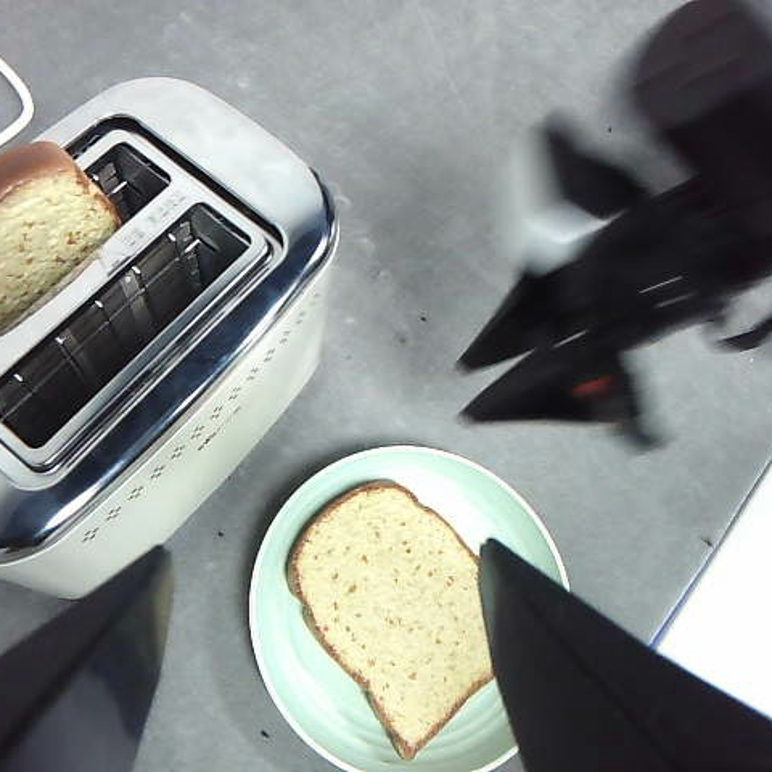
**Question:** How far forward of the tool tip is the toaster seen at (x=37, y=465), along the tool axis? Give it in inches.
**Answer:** 6.8 inches.

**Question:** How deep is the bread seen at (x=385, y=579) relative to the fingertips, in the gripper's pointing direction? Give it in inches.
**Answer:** 10.3 inches.

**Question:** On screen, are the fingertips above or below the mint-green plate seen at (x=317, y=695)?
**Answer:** Above.

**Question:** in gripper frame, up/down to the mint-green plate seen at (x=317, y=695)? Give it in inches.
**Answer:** Down by 10.0 inches.

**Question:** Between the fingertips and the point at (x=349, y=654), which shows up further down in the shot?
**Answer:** The point at (x=349, y=654).

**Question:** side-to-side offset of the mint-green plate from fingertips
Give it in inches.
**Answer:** Left by 0.3 inches.

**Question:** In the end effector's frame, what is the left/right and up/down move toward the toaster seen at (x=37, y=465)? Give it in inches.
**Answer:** Left by 4.8 inches; down by 2.7 inches.

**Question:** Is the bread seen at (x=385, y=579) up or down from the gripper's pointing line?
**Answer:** Down.

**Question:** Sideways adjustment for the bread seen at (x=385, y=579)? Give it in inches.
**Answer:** Right by 1.3 inches.

